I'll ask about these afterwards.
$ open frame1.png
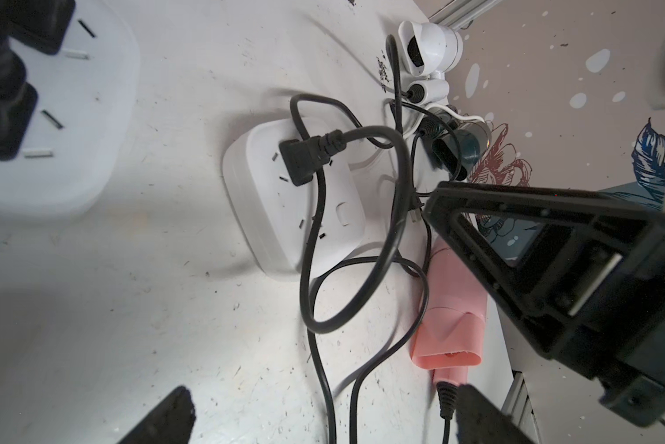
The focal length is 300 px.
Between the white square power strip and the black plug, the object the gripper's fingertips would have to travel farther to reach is the black plug.
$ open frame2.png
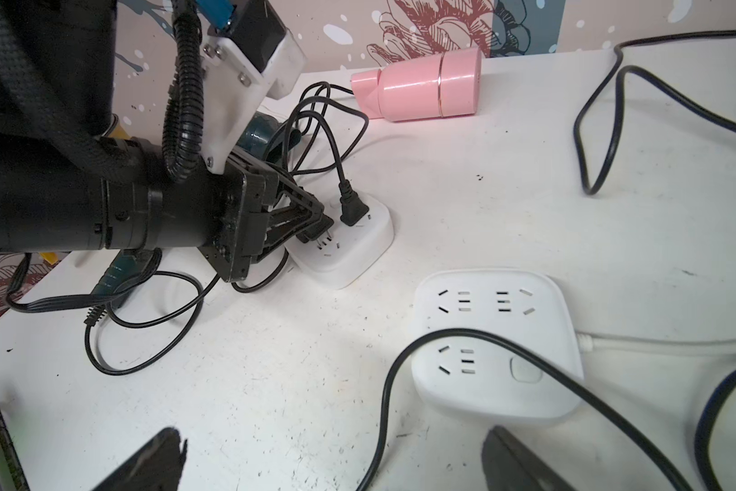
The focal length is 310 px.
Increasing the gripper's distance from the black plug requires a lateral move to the left.
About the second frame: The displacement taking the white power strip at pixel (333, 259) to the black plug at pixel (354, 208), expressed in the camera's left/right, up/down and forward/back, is 2.1 centimeters to the right, 4.6 centimeters up and 1.2 centimeters forward.
